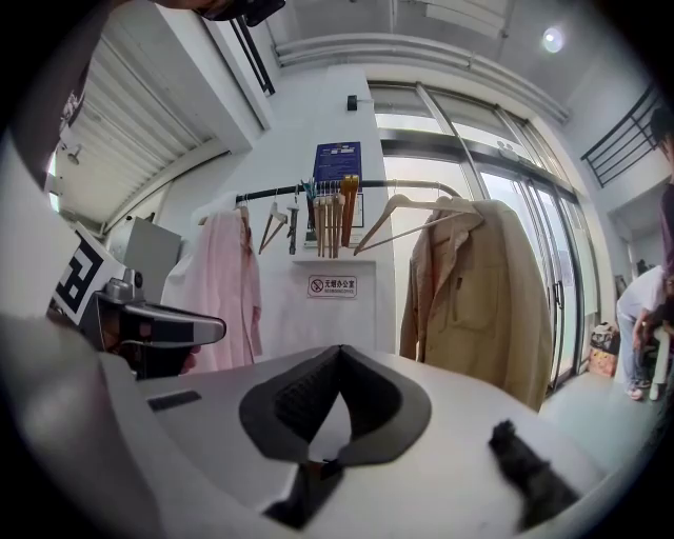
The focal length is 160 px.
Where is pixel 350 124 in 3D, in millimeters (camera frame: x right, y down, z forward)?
(96, -1145, 1018)

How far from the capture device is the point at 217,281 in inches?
13.56

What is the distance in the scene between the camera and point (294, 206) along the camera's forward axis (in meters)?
0.34

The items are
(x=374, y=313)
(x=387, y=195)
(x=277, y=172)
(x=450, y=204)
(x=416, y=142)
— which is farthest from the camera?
(x=416, y=142)

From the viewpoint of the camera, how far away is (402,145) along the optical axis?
1.26 meters

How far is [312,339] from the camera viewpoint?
2.497ft

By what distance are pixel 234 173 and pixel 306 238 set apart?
102.2 cm

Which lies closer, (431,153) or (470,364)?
(470,364)

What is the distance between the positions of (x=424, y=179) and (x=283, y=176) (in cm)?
120.0

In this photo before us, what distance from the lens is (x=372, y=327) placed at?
2.392 ft

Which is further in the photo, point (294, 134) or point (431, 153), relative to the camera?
point (431, 153)

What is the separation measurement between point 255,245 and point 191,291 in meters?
0.68

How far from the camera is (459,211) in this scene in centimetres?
36.0

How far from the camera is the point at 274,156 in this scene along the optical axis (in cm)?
105.8

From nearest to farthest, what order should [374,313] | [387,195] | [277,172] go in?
[374,313] < [387,195] < [277,172]

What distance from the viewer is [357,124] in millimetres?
1012

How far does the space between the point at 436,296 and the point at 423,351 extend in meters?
0.17

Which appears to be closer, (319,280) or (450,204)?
(450,204)

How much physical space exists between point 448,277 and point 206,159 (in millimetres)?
2270

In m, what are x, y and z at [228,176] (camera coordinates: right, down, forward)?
(-0.969, -0.807, 1.124)

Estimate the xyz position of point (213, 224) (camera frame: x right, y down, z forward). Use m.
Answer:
(-0.312, -0.108, 0.331)

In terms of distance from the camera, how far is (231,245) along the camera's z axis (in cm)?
42.5

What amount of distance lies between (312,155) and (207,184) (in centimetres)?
106.8
